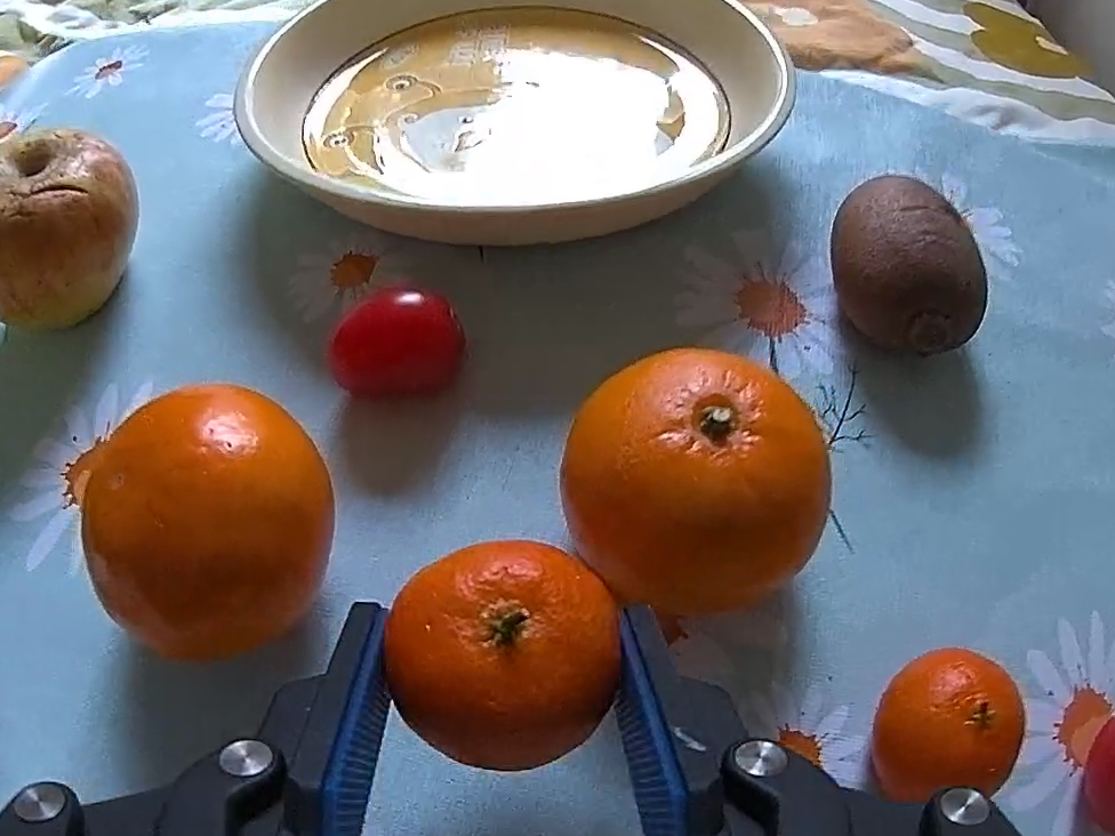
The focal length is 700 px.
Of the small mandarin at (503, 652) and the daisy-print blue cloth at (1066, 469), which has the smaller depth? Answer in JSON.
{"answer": "small mandarin"}
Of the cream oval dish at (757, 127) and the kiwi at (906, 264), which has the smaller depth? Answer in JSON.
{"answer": "kiwi"}
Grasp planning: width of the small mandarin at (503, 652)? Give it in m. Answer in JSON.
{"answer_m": 0.037}
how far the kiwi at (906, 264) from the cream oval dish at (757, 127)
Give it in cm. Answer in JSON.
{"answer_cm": 6.8}
